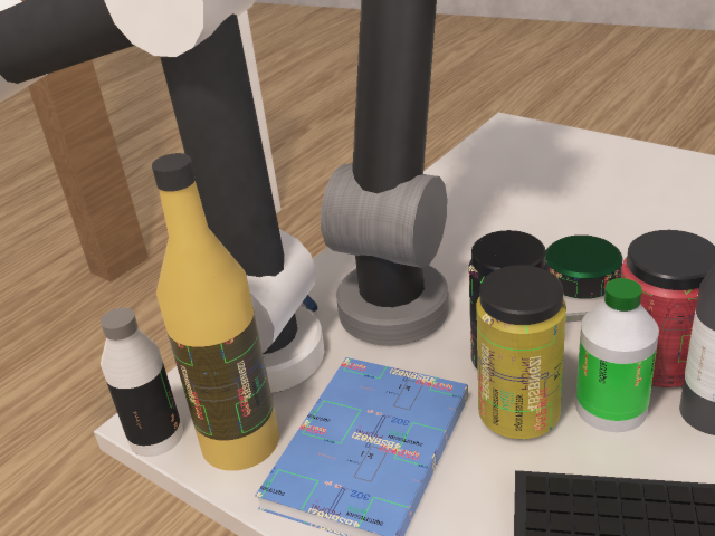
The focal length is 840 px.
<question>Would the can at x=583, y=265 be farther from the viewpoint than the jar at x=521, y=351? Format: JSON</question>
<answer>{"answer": true}</answer>
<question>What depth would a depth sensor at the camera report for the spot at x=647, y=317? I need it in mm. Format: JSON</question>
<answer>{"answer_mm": 727}</answer>
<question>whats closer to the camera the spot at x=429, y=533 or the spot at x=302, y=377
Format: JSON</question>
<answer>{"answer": "spot at x=429, y=533"}</answer>
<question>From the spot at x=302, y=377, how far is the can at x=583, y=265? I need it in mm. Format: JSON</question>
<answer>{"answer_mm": 335}</answer>
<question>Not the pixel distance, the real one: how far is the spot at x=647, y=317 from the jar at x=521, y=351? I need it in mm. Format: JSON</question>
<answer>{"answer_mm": 117}</answer>
